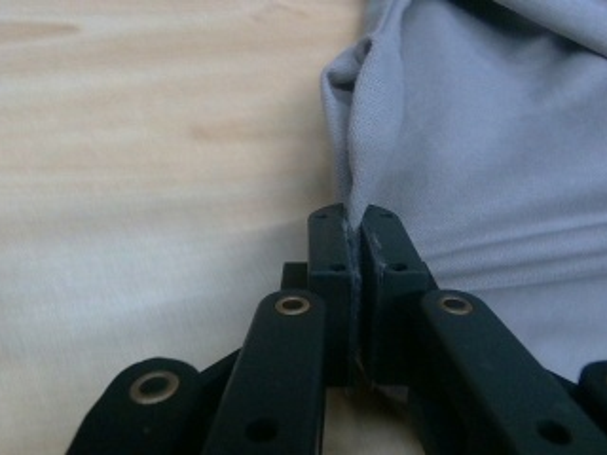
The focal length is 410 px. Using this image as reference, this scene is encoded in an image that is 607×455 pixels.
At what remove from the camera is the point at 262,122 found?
0.139 m

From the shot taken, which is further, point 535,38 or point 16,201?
point 535,38

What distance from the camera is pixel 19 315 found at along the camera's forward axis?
0.102 meters

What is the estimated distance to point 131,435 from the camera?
0.168 feet

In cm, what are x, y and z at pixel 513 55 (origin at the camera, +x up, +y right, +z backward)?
(7.0, 8.5, -16.5)

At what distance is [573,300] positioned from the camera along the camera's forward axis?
102 mm

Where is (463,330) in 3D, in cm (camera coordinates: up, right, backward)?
(-1.6, 2.5, -6.4)

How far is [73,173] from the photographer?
122 millimetres

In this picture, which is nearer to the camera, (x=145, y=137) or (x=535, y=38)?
(x=145, y=137)

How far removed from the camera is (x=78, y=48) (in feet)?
0.478

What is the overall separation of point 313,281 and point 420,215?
47mm

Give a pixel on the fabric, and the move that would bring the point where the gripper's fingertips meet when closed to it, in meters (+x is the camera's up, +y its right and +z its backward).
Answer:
[524,162], offset (0.028, 0.058, -0.015)

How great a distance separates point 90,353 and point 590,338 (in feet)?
0.397

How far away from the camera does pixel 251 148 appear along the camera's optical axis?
5.23 inches

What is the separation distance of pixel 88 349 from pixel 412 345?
0.077m

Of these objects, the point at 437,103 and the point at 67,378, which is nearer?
the point at 67,378

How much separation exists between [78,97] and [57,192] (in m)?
0.037

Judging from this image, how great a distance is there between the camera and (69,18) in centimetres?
15.2
